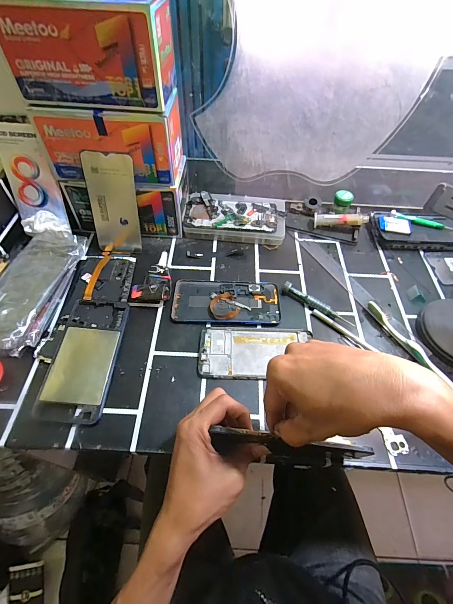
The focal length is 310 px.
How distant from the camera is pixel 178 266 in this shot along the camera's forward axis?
482 mm

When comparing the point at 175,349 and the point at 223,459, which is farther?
the point at 175,349

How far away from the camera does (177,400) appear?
36.3cm

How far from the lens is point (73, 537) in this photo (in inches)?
30.45

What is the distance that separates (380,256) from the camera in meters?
0.511

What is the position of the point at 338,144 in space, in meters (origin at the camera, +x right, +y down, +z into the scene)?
(0.178, -0.250, 0.486)

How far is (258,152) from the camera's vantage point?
0.503m

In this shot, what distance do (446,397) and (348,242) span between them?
0.386 metres

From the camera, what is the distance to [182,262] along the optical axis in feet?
1.601

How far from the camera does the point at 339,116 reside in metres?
0.455

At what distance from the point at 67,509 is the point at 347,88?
46.57 inches

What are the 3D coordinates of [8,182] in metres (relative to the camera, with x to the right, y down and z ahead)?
(-0.334, -0.183, 0.468)

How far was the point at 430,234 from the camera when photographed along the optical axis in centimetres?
51.9

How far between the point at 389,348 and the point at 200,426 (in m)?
0.283

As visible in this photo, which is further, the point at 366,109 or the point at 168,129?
the point at 366,109

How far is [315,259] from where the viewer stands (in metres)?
0.500

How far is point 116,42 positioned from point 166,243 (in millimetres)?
261

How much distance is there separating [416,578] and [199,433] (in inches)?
42.03

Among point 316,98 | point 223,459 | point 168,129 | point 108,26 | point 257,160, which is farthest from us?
point 257,160

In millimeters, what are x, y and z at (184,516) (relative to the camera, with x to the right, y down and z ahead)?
(-35, 177, 252)

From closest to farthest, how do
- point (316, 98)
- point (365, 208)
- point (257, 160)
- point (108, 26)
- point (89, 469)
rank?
point (108, 26) → point (316, 98) → point (257, 160) → point (365, 208) → point (89, 469)

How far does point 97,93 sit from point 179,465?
0.418m

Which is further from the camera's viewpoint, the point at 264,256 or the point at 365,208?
the point at 365,208
